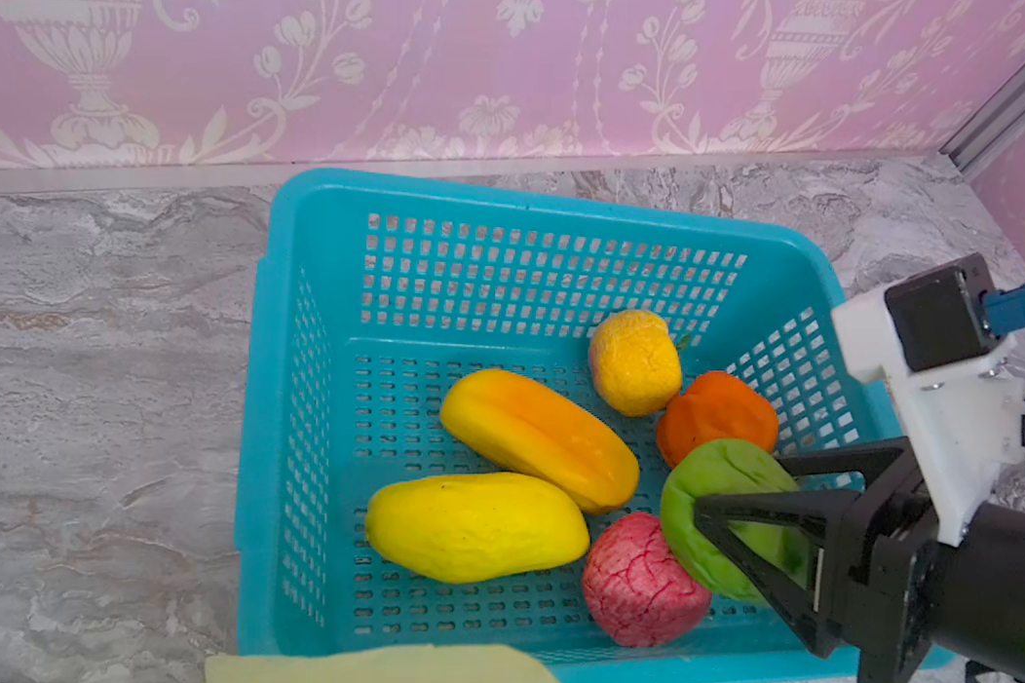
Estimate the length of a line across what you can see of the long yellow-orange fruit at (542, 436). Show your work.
Real span ~ 12.4 cm
Edges: (451, 388), (637, 486)
Span in pixels = sqrt((637 - 451)**2 + (486 - 388)**2) = 210 px
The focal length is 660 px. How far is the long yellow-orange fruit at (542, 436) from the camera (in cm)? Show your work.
Distance = focal length * real span / span in pixels = 660 * 12.4 / 210 = 39.0 cm
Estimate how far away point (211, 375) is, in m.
0.40
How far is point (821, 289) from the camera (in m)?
0.43
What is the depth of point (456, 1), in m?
0.45
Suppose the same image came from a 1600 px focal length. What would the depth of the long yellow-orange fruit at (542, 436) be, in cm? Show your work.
Distance = focal length * real span / span in pixels = 1600 * 12.4 / 210 = 94.5 cm
